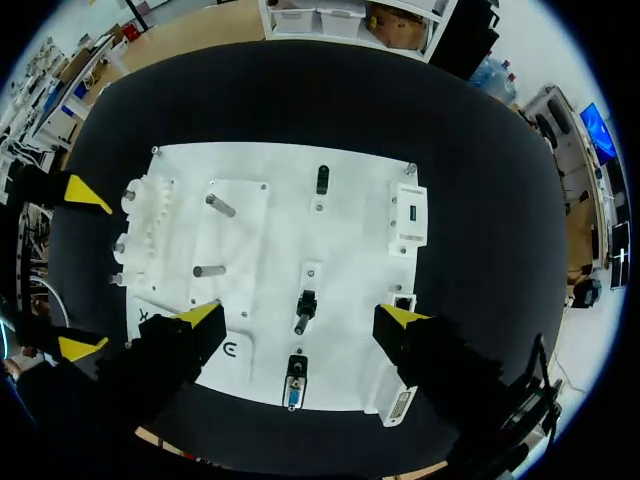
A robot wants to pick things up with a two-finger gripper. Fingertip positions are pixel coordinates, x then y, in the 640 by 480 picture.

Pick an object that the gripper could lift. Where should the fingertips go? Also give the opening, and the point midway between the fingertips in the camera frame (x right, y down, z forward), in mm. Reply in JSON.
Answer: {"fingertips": [[283, 303], [328, 308]], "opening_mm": 35, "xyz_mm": [-2, 55, 156]}

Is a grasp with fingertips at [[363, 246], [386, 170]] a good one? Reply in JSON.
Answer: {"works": false, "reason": "slips"}

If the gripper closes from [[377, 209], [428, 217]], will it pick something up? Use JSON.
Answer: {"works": true}

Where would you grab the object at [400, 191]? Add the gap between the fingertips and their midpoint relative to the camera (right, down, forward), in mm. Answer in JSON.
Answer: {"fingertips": [[377, 212], [429, 218]], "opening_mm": 52, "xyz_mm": [84, -17, 172]}

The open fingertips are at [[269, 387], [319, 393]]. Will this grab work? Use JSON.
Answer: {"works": true}

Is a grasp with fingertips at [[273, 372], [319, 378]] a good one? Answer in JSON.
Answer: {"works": true}

